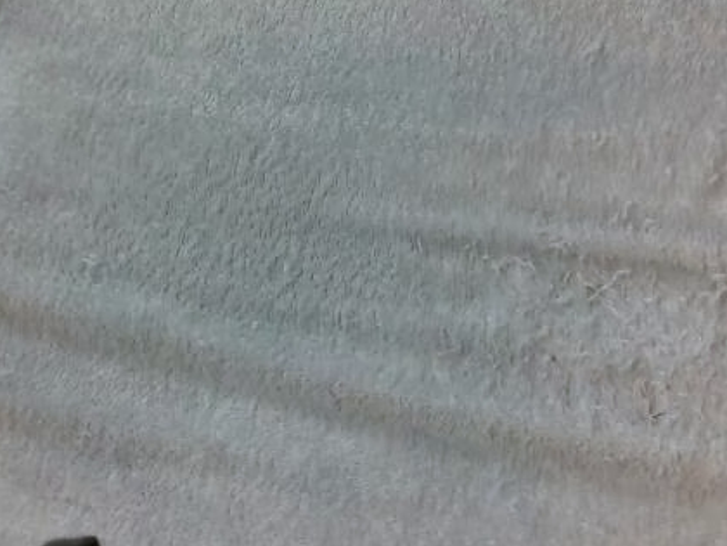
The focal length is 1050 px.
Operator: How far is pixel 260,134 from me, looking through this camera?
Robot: 17.2 inches
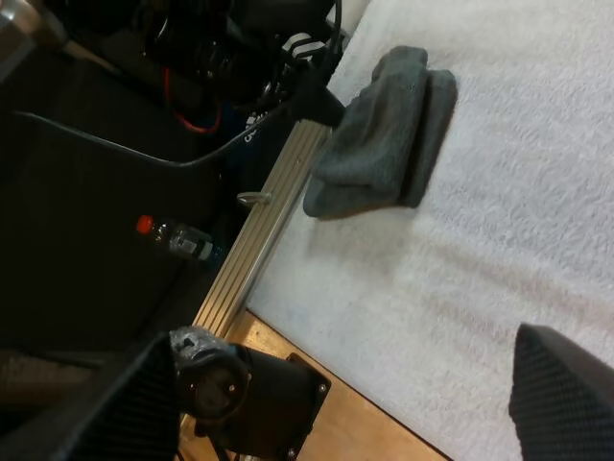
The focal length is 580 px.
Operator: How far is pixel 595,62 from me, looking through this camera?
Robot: 17.9 inches
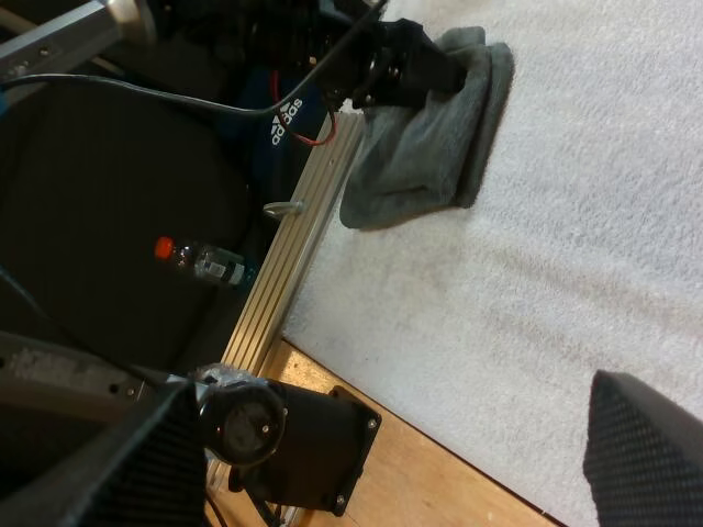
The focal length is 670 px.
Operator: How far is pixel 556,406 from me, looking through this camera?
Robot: 16.7 inches
